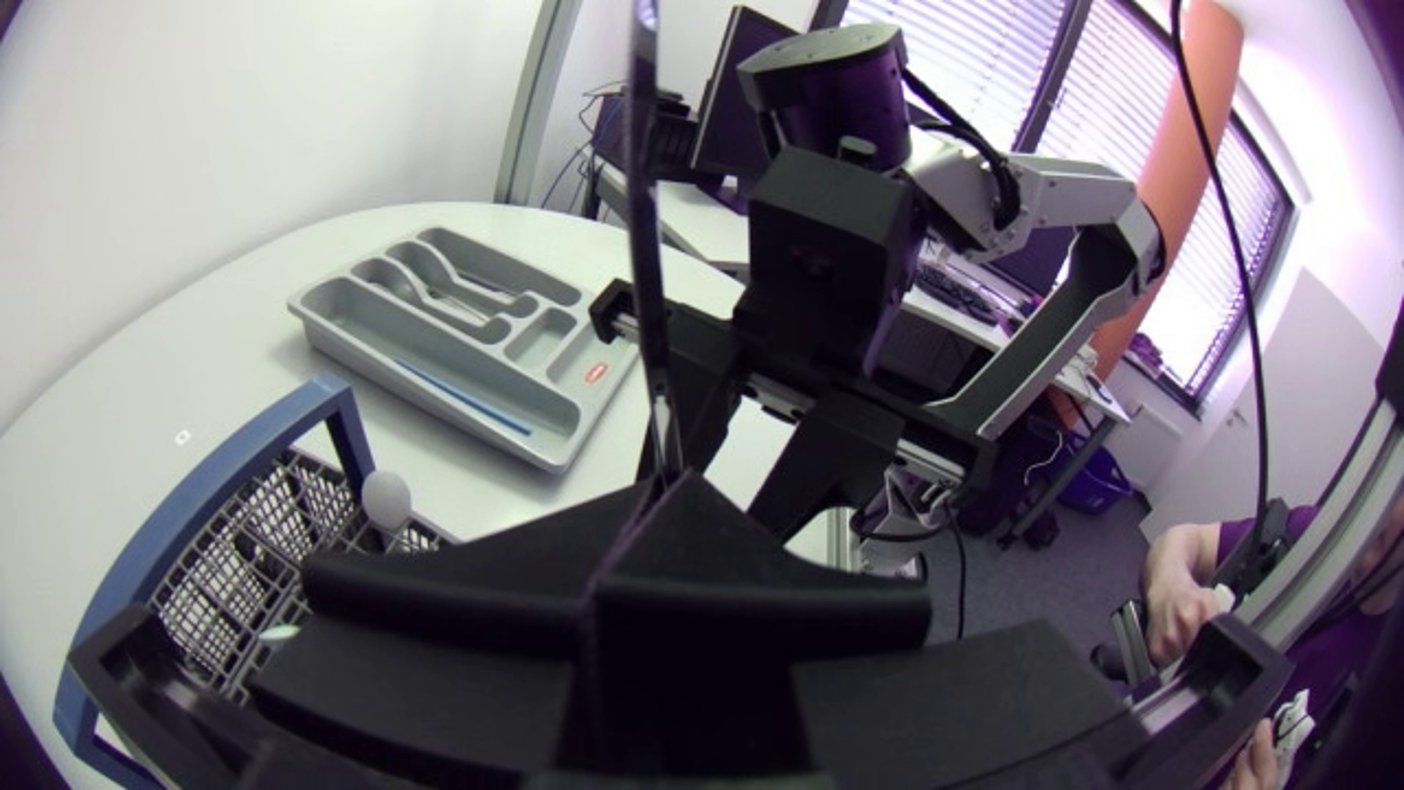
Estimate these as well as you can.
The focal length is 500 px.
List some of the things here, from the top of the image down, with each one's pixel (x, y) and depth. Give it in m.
window blind: [988, 60], 1.775 m
black computer monitor: [729, 141], 1.196 m
black computer monitor: [1034, 268], 1.602 m
black keyboard: [933, 281], 1.459 m
gray cutlery tray: [507, 352], 0.501 m

